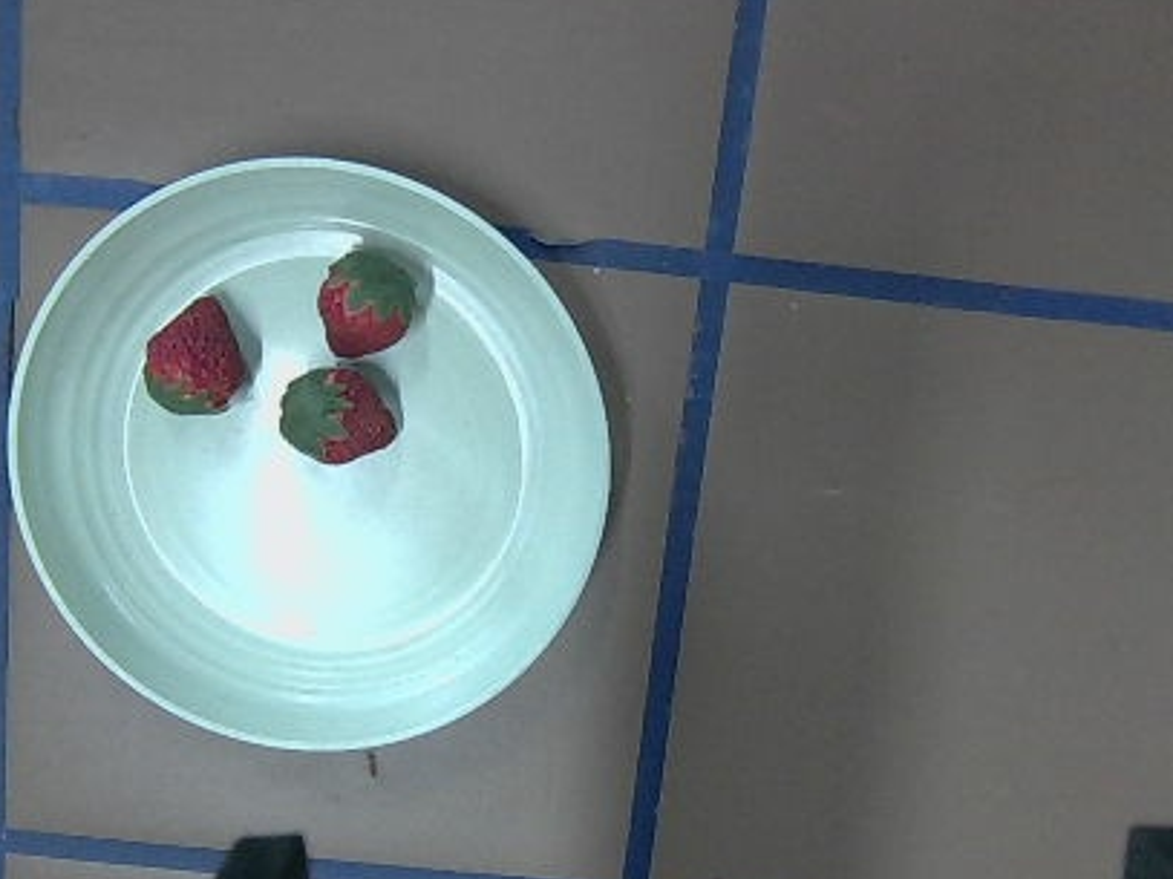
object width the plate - 198 millimetres.
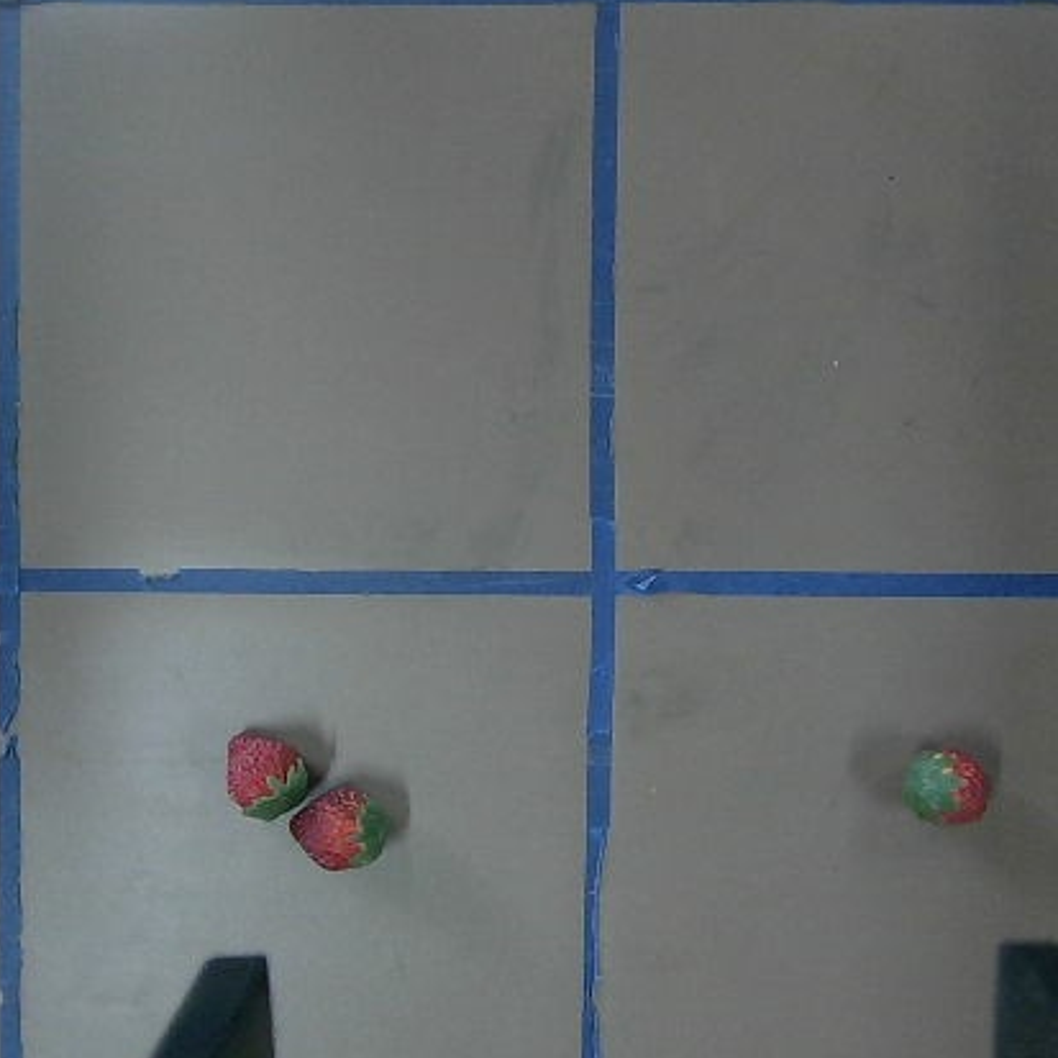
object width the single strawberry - 33 millimetres.
